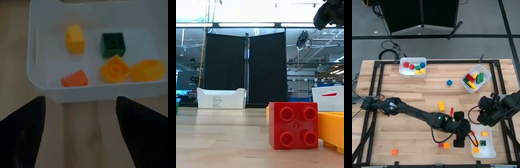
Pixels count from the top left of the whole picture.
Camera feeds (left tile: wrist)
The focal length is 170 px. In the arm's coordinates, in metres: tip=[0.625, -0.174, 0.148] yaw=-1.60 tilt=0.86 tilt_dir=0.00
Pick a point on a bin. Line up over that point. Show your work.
Bin: at (41, 49)
Going straight down, the gripper lands at: (80, 137)
Offset right in the image ≈ -0.056 m
Offset up in the image ≈ 0.127 m
Image right, in the arm's axes = (cos(yaw), sin(yaw)) = (cos(-1.60), sin(-1.60)) = (-0.029, -1.000)
Image up, in the arm's axes = (-sin(yaw), cos(yaw)) = (1.000, -0.029)
Move = offset right × image right + offset up × image up = -0.056 × (-0.029, -1.000) + 0.127 × (1.000, -0.029) = (0.129, 0.052) m
Target = tip + move = (0.625, -0.174) + (0.129, 0.052) = (0.754, -0.122) m
Distance to move = √(0.129² + 0.052²) = 0.139 m
Lined up to begin with (within 0.02 m)? 0.139 ≥ 0.02, so no
